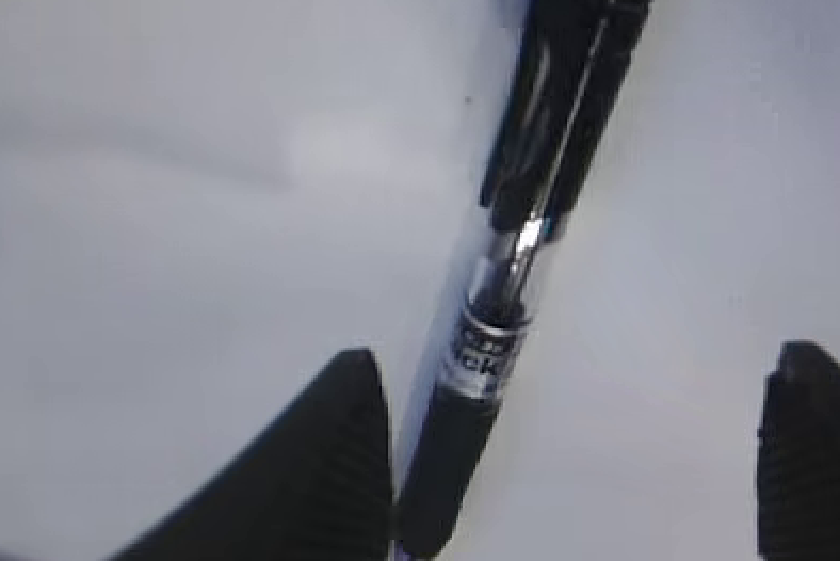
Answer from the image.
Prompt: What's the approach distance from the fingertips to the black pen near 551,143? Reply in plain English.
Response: The gripper's remaining advance to be level with the black pen near 551,143 is 3.9 cm.

